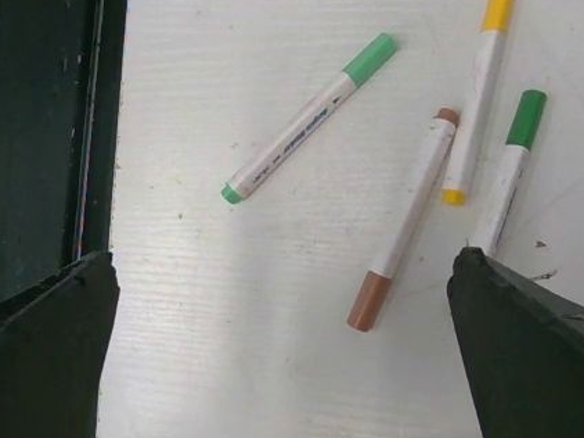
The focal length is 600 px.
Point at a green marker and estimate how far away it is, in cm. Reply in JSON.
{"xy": [378, 51], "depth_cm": 32.0}
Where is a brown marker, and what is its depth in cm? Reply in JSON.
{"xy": [439, 135], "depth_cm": 30.9}
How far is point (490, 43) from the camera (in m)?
0.309
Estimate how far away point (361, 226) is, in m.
0.319
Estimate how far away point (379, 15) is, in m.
0.328
